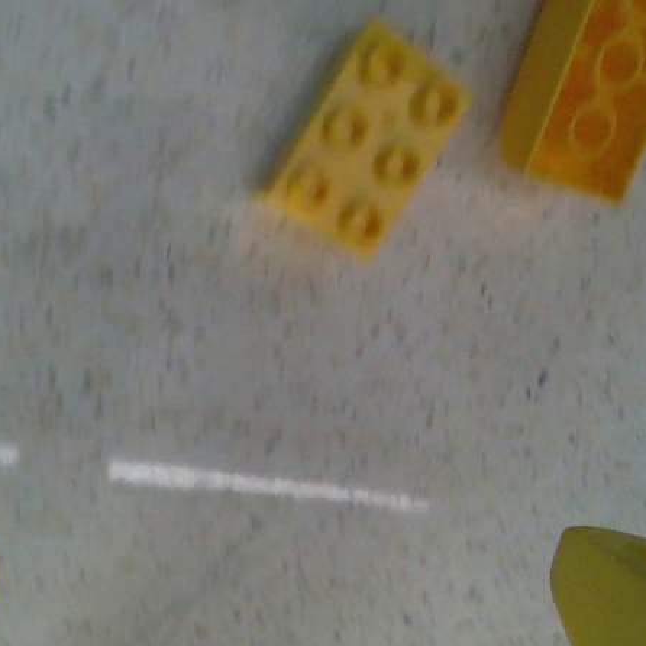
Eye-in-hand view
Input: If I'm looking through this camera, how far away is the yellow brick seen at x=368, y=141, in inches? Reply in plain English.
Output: The z-distance from the camera to the yellow brick seen at x=368, y=141 is 5.3 in.
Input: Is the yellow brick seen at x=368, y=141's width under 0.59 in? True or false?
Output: False
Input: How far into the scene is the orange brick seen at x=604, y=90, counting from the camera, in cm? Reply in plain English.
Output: Seen from the camera, the orange brick seen at x=604, y=90 lies at a depth of 13.8 cm.
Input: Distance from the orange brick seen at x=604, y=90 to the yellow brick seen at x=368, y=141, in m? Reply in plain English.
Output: In the real scene, the yellow brick seen at x=368, y=141 and the orange brick seen at x=604, y=90 are separated by 0.062 m, point to point.
